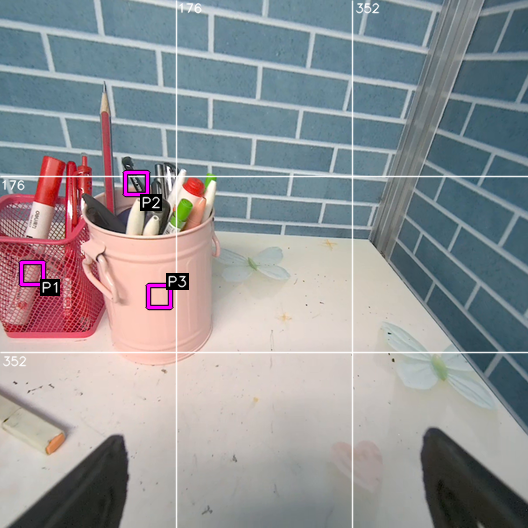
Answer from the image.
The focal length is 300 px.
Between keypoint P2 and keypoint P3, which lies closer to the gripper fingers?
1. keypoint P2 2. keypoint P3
2
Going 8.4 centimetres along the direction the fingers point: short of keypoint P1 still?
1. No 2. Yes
2
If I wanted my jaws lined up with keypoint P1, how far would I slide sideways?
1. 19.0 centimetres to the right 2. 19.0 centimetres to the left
2
